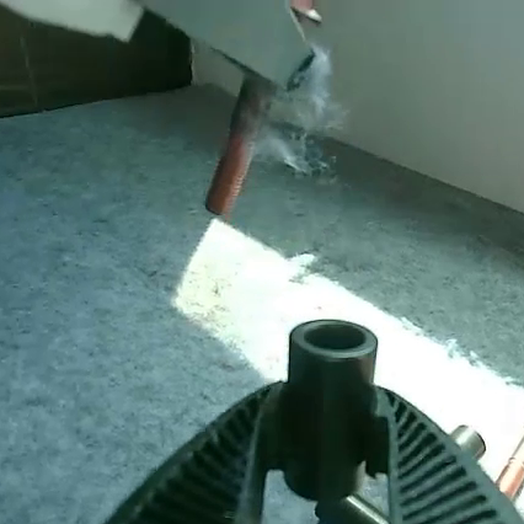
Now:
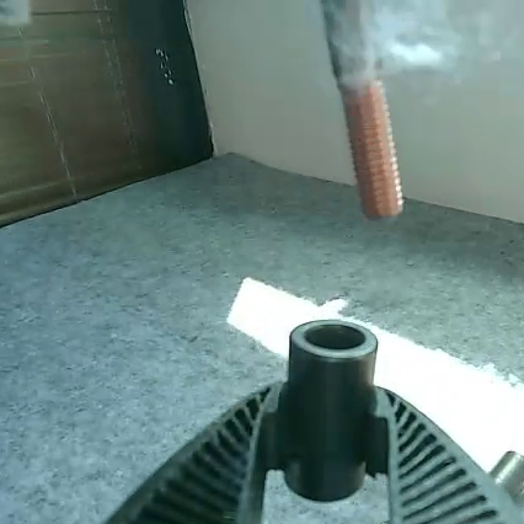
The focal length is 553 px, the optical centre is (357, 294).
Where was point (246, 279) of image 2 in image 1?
[214, 220]
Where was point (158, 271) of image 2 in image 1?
[120, 197]
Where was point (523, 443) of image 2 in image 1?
[475, 417]
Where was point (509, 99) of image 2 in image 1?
[507, 75]
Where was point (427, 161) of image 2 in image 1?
[414, 126]
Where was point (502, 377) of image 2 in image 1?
[462, 352]
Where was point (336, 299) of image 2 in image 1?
[306, 253]
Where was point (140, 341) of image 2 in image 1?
[95, 268]
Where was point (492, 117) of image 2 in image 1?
[486, 91]
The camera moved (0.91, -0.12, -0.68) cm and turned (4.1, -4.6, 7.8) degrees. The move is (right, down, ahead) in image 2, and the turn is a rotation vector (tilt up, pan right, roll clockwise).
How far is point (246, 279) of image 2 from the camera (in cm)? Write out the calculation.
Same point in image 1: (214, 220)
Lens distortion: small
With the camera's turn undone = (214, 220) rotated by (-4.1, 4.6, -7.8) degrees = (255, 277)
Disparity in x = 255 - 246 = 9 px, too small to triangulate
Estimated depth: about 45.1 cm
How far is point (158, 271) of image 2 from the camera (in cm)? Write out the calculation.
Same point in image 1: (120, 197)
Lens distortion: small
With the camera's turn undone = (120, 197) rotated by (-4.1, 4.6, -7.8) degrees = (165, 268)
Disparity in x = 165 - 158 = 7 px, too small to triangulate
Estimated depth: about 47.6 cm
